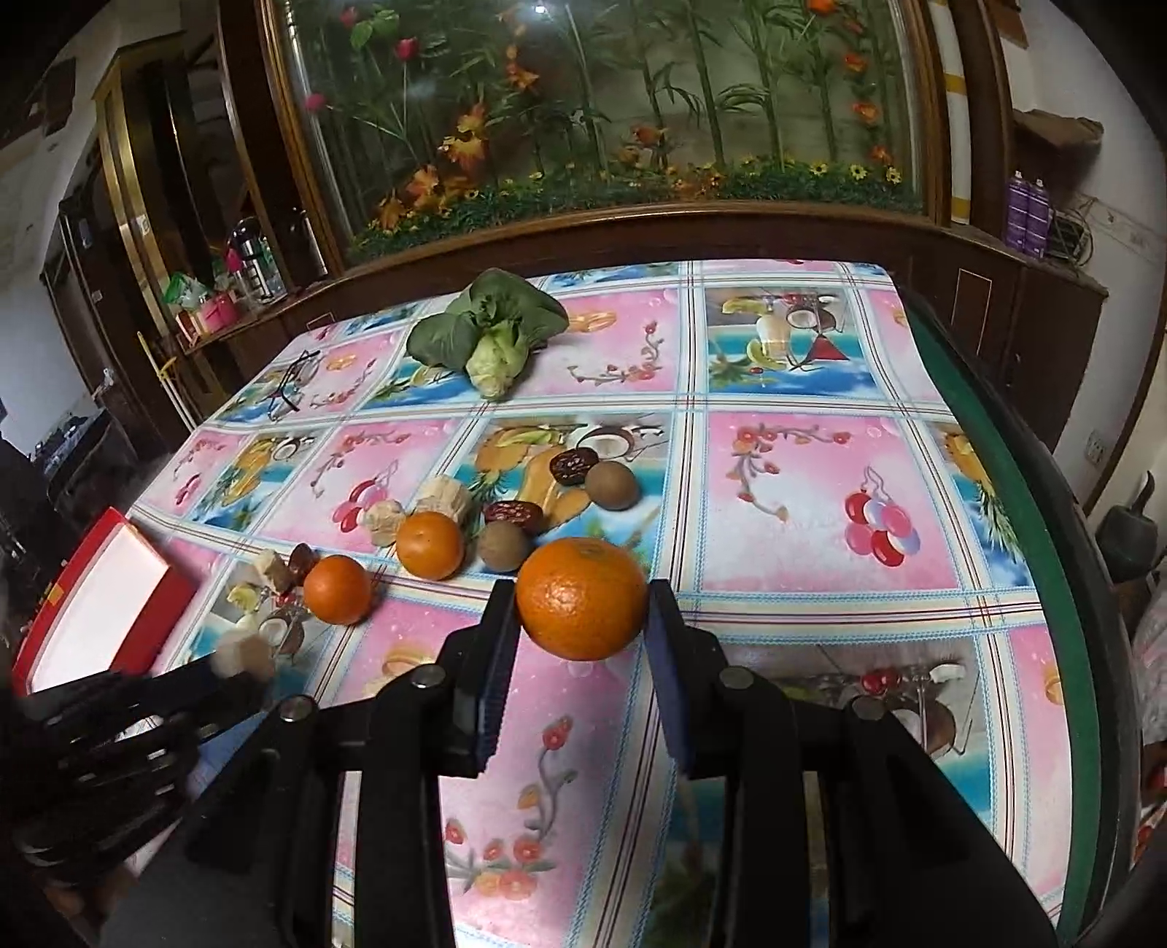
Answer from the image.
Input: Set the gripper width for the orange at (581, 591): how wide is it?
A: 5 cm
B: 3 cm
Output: B
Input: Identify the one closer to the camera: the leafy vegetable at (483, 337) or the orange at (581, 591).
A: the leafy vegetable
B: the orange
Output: B
